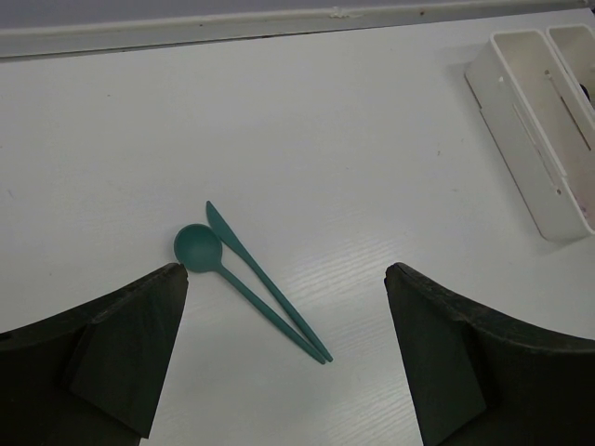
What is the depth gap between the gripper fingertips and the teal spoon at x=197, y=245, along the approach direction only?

roughly 110 millimeters

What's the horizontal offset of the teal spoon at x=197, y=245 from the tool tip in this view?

85 millimeters left

